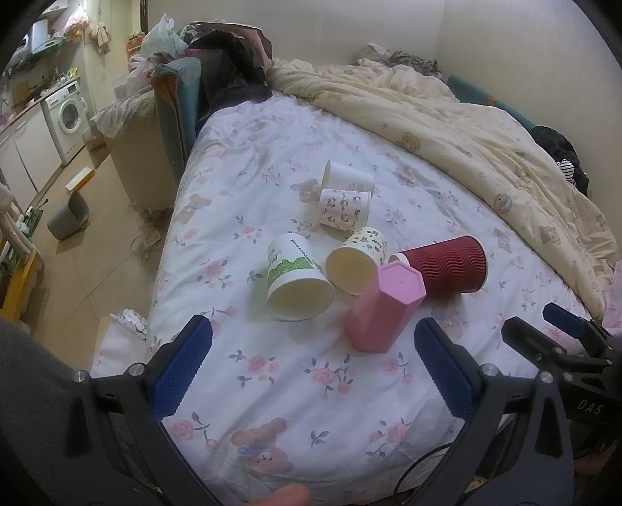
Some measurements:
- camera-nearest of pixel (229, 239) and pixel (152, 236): Pixel (229, 239).
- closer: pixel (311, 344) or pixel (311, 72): Pixel (311, 344).
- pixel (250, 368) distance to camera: 21.6 cm.
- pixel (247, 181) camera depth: 40.4 cm.
